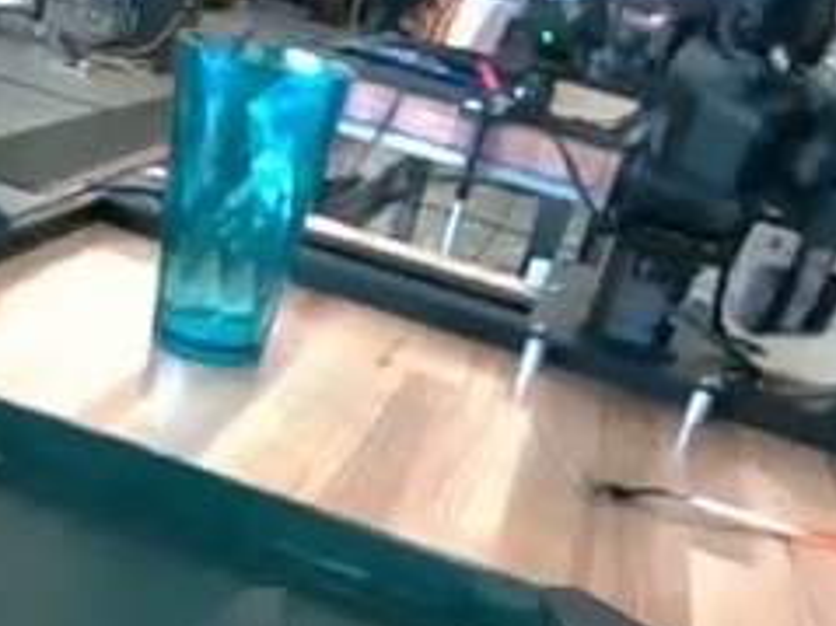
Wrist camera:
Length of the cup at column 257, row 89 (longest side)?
163 millimeters.
